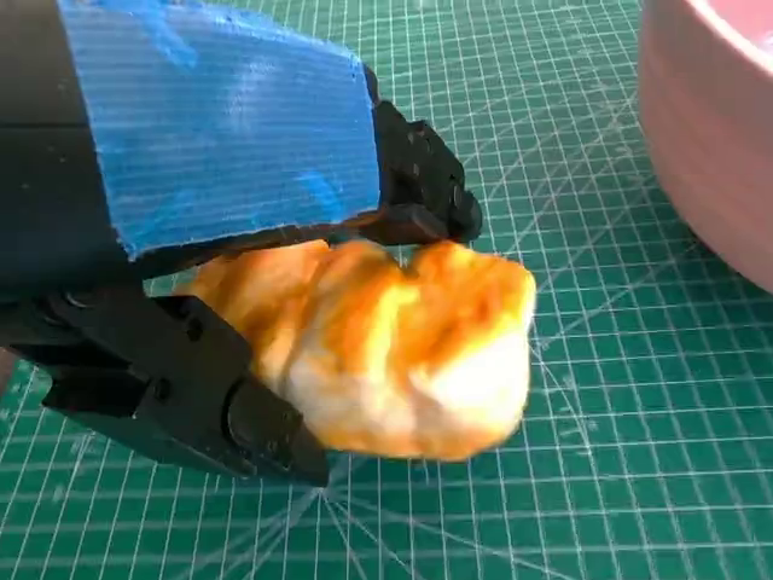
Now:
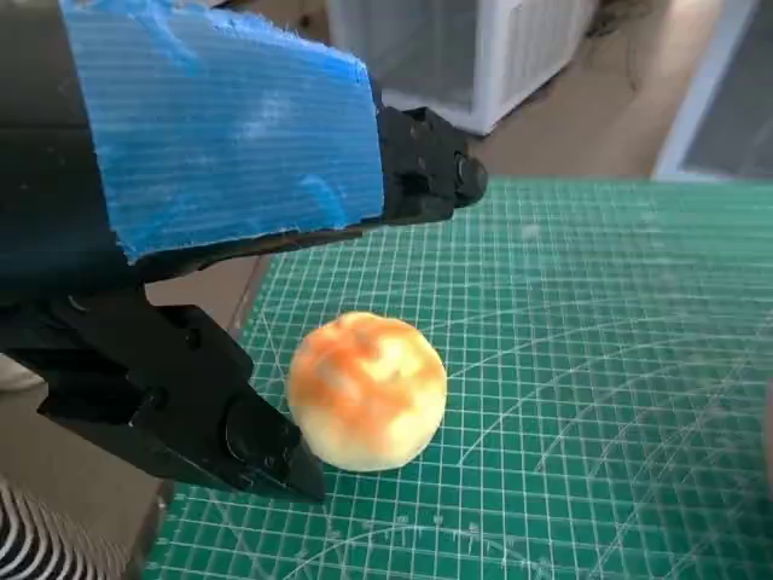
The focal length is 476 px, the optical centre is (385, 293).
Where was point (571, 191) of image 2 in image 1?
out of view
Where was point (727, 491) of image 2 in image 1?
[629, 191]
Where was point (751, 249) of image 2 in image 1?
out of view
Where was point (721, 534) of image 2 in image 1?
[621, 227]
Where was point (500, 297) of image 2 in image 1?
[396, 64]
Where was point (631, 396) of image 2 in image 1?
[534, 128]
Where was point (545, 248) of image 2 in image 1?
[445, 15]
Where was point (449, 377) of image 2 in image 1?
hidden
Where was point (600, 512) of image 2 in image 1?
[501, 228]
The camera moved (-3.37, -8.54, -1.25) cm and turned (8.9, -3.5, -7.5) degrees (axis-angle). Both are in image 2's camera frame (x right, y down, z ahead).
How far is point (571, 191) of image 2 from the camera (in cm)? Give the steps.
In image 1: out of view, so can't triangulate
Estimated depth ≈ 34.9 cm
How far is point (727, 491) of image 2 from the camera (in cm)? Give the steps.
In image 1: (629, 191)
Lens distortion: small
Without the rotation = (629, 191) rotated by (-8.9, 3.5, 7.5) degrees = (669, 299)
Shift in y = 299 - 491 = -192 px
Pixels from centre = 299 - 293 = 6 px
Depth = (focal length · move down - pixels from centre · move ahead) / shift = (476 · (-8.54) - 6 · (-1.25)) / (-192) = (-4065.04 - (-7.5)) / (-192) = -4057.54 / (-192) = 21.1 cm
